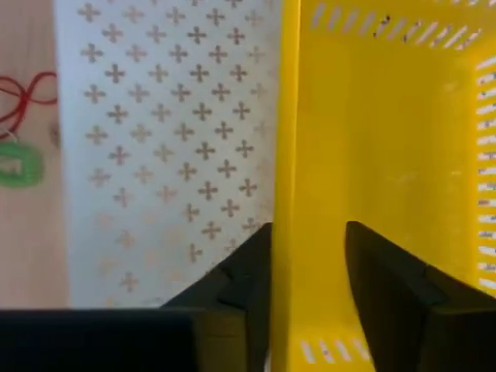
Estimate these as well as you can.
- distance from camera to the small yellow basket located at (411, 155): 18.6 cm
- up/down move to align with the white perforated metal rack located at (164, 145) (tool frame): up by 2.4 cm
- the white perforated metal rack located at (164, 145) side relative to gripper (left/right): left
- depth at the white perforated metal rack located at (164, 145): 13.2 cm
